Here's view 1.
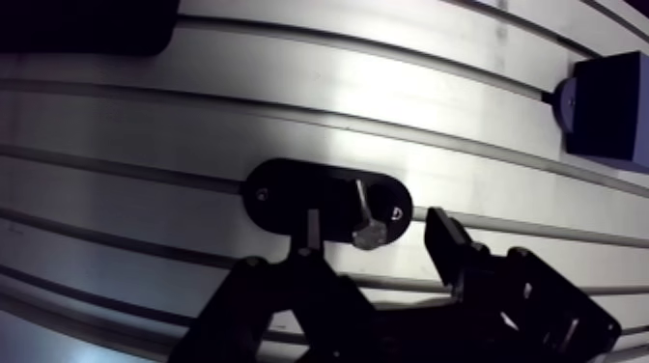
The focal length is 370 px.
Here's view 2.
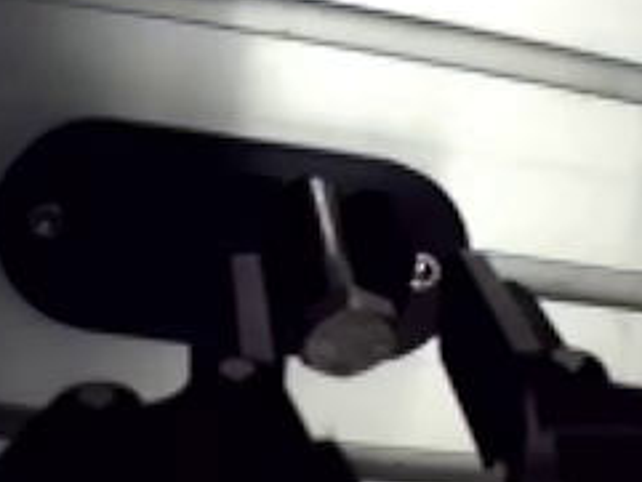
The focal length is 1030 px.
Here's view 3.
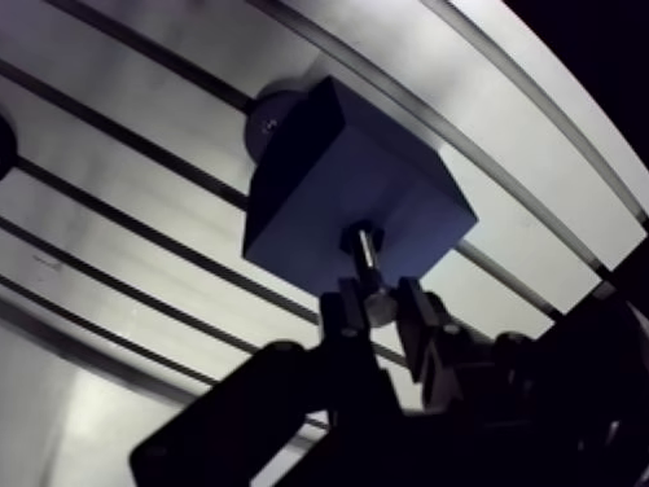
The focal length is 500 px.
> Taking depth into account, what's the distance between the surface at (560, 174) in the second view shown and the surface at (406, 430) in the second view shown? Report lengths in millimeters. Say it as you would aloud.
seventy-one millimetres
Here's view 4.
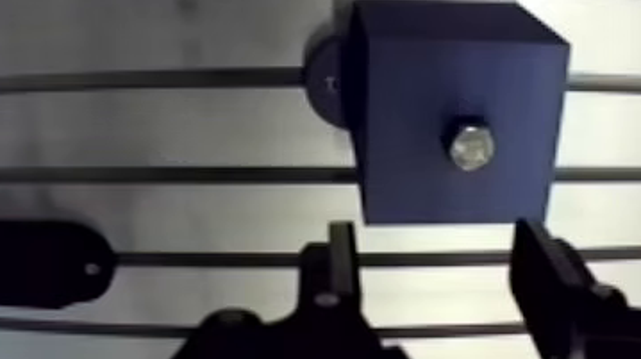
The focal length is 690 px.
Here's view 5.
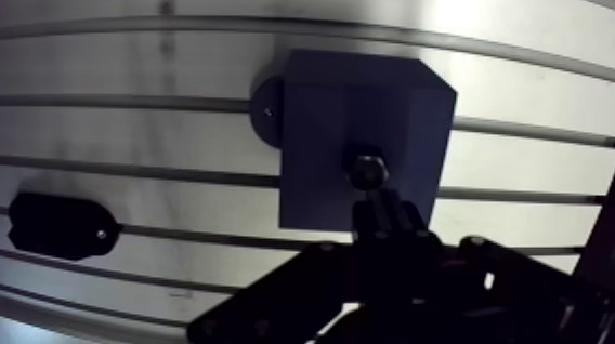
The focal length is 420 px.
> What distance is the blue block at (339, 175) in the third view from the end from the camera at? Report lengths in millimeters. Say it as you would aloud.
one hundred ninety-two millimetres
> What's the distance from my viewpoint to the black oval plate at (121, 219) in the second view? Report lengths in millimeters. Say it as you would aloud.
two hundred eight millimetres
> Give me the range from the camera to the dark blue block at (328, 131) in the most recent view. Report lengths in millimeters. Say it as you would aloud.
one hundred seventy-six millimetres
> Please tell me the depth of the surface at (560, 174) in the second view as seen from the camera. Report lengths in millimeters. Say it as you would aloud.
two hundred thirty-eight millimetres
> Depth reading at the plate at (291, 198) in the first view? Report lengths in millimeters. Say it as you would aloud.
two hundred seventeen millimetres
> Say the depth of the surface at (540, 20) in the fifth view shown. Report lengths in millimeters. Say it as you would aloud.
two hundred fourteen millimetres
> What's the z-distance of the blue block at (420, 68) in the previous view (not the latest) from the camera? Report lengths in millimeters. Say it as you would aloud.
two hundred thirty-seven millimetres
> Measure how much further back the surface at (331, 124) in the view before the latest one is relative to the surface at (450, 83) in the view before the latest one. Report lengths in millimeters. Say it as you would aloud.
seventy-two millimetres
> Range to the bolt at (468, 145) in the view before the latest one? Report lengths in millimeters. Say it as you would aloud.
two hundred forty-three millimetres
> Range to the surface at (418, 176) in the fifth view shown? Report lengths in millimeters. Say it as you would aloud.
one hundred eighty-five millimetres
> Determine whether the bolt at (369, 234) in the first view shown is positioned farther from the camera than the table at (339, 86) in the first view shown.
no
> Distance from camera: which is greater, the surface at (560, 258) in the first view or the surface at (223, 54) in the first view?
the surface at (560, 258) in the first view
